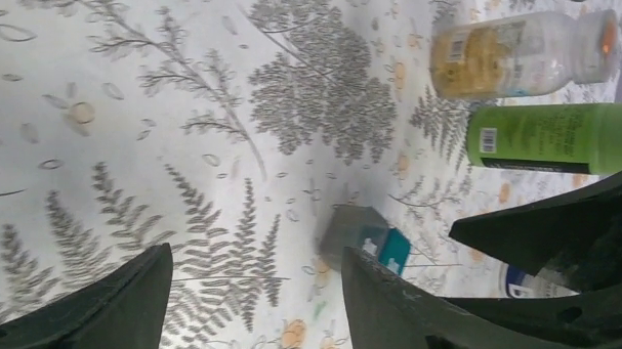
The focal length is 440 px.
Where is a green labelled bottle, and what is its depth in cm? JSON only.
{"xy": [586, 139], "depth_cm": 29.0}
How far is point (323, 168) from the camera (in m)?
0.245
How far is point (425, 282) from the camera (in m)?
0.338
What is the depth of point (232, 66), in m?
0.197
